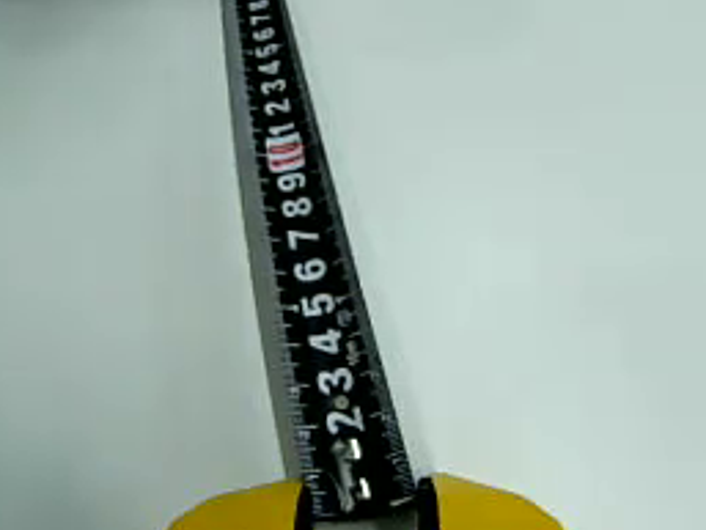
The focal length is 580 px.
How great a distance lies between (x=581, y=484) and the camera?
13.0 centimetres

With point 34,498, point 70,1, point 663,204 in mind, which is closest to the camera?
point 34,498

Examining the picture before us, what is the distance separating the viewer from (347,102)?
0.191 metres

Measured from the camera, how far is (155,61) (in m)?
0.209

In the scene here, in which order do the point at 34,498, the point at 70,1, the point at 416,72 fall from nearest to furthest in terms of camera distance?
the point at 34,498
the point at 416,72
the point at 70,1

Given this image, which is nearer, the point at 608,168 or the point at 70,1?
the point at 608,168

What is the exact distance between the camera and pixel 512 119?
0.185 meters

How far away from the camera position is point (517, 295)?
6.12 inches

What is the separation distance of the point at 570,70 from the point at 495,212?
0.072m

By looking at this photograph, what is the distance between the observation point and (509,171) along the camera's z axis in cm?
17.4

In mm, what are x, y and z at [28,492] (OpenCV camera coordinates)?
(-87, 65, 133)

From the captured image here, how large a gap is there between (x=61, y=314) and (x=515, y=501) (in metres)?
0.133

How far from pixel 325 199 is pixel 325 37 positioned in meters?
0.081

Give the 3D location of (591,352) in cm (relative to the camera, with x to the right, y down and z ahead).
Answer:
(6.3, 2.5, 14.6)

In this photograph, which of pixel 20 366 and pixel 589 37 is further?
pixel 589 37

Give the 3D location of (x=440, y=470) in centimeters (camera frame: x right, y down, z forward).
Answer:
(2.1, 5.0, 13.4)

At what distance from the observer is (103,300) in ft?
0.524

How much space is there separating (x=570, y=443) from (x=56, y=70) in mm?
232

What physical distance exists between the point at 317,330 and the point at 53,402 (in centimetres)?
7.8

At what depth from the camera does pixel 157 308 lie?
15.8 cm

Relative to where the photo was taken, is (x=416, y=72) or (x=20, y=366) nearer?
(x=20, y=366)

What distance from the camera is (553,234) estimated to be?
0.536 feet

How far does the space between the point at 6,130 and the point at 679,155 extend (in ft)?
0.824
